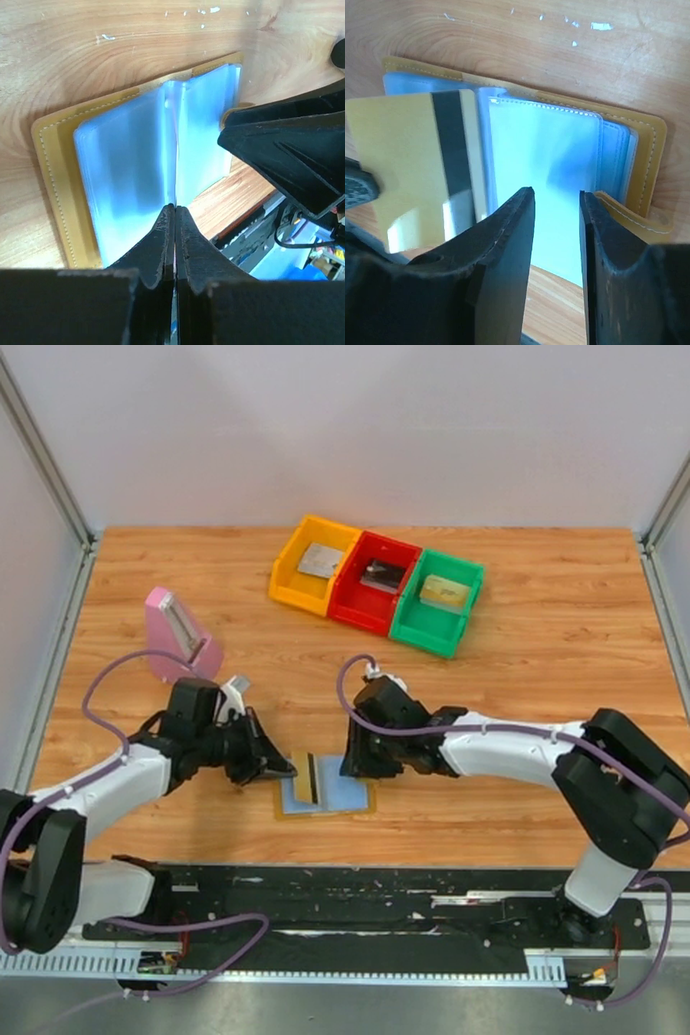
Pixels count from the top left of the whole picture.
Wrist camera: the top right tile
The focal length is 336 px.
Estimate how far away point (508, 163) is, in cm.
16.5
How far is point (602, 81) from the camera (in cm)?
13.7
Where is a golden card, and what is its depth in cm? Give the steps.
Pixel: (401, 165)
Edge pixels: (373, 175), (480, 162)
Size in the image = sqrt((480 - 373)^2 + (175 - 162)^2) = 108 px
True size ≈ 4.9 cm
Depth = focal length * true size / size in the image = 336 * 4.9 / 108 = 15.2 cm
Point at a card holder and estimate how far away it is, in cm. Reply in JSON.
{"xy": [553, 147], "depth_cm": 15.0}
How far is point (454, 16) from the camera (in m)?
0.159
